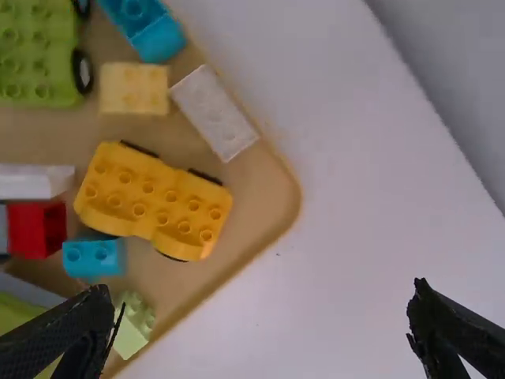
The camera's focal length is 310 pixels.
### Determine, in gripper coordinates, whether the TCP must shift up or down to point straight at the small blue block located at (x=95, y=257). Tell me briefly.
It's down.

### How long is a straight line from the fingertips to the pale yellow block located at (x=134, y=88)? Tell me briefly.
Approximately 0.171 m.

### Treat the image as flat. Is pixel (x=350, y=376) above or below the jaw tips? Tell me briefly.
In the image, pixel (x=350, y=376) is below the jaw tips.

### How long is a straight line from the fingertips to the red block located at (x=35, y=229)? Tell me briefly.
Approximately 0.168 m.

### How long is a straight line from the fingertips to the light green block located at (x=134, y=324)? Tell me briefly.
Approximately 0.152 m.

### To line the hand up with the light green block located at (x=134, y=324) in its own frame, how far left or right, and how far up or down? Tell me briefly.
You'd move 0.085 m to the left and 0.099 m down.

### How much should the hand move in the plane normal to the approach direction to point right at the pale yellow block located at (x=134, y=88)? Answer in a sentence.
It's 0.083 m to the left and 0.045 m up in the gripper's frame.

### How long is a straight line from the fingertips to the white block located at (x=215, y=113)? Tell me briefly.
Approximately 0.160 m.

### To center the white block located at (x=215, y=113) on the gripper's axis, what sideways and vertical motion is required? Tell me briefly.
Go 0.032 m to the left and 0.026 m up.

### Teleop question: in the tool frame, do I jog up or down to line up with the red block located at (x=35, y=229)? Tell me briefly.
Shift down.

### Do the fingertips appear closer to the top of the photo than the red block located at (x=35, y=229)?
No.

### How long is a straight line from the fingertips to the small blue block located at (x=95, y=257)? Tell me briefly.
Approximately 0.144 m.

